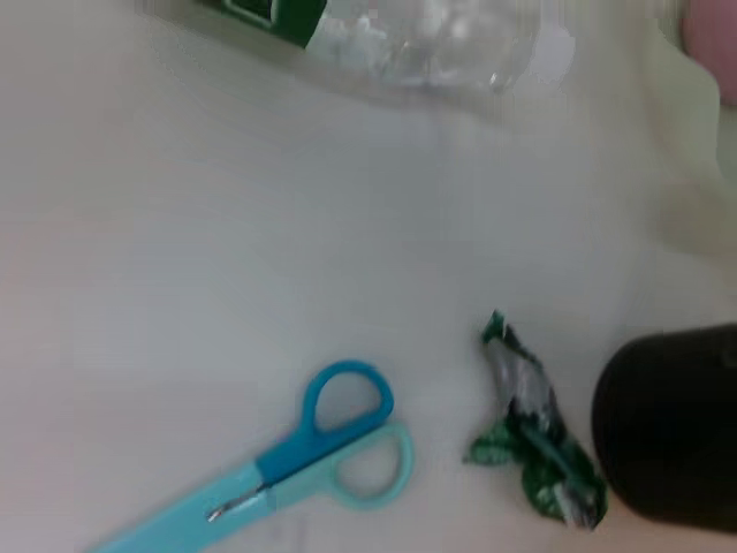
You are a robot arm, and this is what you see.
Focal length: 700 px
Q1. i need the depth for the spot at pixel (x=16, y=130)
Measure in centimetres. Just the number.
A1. 23.4

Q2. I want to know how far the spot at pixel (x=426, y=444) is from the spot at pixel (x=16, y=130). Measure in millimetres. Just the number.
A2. 180

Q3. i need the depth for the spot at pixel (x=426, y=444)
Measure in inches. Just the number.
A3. 10.3

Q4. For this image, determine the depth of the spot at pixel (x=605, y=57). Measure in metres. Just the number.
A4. 0.331

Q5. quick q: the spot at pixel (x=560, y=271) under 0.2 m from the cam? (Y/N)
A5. N

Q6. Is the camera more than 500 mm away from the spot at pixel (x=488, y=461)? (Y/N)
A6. N

